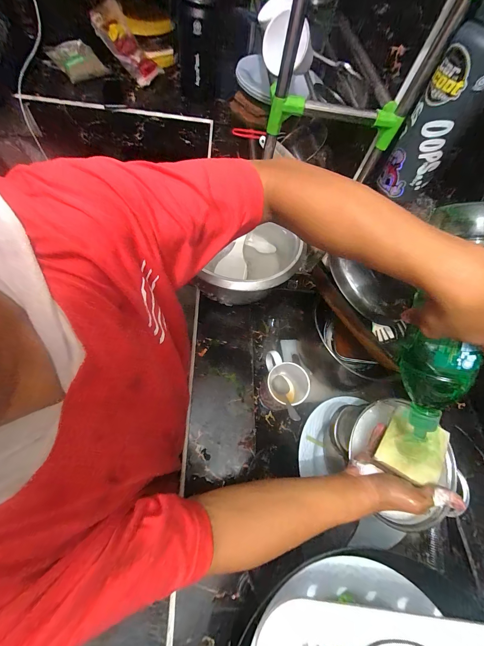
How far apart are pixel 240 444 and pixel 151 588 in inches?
9.58

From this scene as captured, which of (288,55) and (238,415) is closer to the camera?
(238,415)

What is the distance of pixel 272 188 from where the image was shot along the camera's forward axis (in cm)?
28.0

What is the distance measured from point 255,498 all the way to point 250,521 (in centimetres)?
2.4

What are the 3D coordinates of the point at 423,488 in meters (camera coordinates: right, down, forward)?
(0.234, 0.213, 0.338)

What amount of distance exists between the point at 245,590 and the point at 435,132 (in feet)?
2.49

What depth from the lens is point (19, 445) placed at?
15.9 centimetres

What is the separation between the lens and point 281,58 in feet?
1.95

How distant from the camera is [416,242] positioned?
0.712ft

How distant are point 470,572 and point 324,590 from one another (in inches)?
11.83

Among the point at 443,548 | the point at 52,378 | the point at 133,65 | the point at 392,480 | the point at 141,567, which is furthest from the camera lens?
the point at 133,65

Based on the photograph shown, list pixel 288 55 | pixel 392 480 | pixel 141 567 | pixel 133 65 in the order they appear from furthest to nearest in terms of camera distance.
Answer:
pixel 133 65 > pixel 288 55 > pixel 392 480 > pixel 141 567

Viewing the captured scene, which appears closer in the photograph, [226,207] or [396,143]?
[226,207]

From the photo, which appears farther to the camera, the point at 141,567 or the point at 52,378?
the point at 141,567

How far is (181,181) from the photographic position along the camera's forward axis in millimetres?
257

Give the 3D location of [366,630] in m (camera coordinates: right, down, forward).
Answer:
(0.137, 0.337, 0.288)

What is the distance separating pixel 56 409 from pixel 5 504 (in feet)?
0.18

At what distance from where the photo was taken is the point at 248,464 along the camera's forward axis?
0.44 metres

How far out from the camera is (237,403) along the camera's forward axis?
1.586ft

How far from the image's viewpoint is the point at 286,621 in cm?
28.9

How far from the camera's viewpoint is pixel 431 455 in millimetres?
373

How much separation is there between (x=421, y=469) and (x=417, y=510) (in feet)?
0.18

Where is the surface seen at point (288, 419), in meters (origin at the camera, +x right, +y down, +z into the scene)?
(0.098, 0.205, 0.556)
